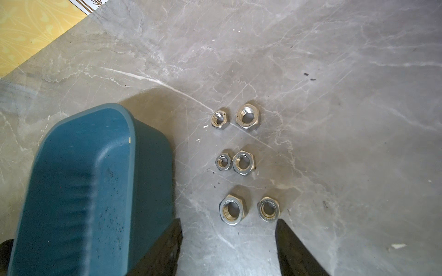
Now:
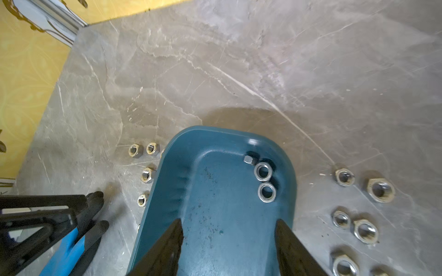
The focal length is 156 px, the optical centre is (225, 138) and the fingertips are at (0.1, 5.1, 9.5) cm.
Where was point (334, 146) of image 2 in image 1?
[210, 95]
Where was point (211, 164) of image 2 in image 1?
[112, 161]
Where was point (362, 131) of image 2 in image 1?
[230, 70]
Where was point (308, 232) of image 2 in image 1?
[202, 189]
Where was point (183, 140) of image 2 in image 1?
[58, 144]
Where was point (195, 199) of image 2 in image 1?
[102, 204]
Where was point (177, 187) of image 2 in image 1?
[71, 198]
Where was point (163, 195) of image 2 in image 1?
[44, 209]
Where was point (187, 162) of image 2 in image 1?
[82, 169]
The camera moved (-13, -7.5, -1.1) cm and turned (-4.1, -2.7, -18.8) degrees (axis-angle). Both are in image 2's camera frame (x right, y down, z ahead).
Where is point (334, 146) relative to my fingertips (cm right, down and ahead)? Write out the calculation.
Match in image 1: (210, 95)
Lens distortion: small
Without the rotation = (210, 95) rotated by (4.1, 2.7, 18.8) degrees = (234, 82)
Shift in x = 234 − 334 = -100 px
Pixels from centre = 234 − 225 = 9 px
Depth = (focal length × move right − pixels from centre × move ahead) / shift = (156 × (-13) − 9 × (-1.1)) / (-100) = (-2028 − (-9.9)) / (-100) = -2018.1 / (-100) = 20.2 cm
Right of the camera = (x − centre x) × depth / focal length = (334 − 225) × 20.2 / 156 = 14.1 cm
Down from the camera = (y − centre y) × depth / focal length = (146 − 138) × 20.2 / 156 = 1.0 cm
From the fingertips = (right, down, depth) − fingertips = (14.1, 1.0, 20.2) − (0.1, 5.1, 9.5) = (14.0, -4.1, 10.7) cm
Is that point where the fingertips would close? no
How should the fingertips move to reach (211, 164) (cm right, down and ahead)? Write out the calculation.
Match in image 1: (112, 161)
Lens distortion: small
Without the rotation = (112, 161) rotated by (4.1, 2.7, 18.8) degrees = (123, 114)
Shift in x = 123 − 211 = -88 px
Pixels from centre = 123 − 225 = -102 px
Depth = (focal length × move right − pixels from centre × move ahead) / shift = (156 × (-13) − (-102) × (-1.1)) / (-88) = (-2028 − 112.2) / (-88) = -2140.2 / (-88) = 24.3 cm
Right of the camera ≈ -2.1 cm
Down from the camera ≈ 3.7 cm
From the fingertips = (right, down, depth) − fingertips = (-2.1, 3.7, 24.3) − (0.1, 5.1, 9.5) = (-2.2, -1.4, 14.8) cm
Is that point where the fingertips would close? no
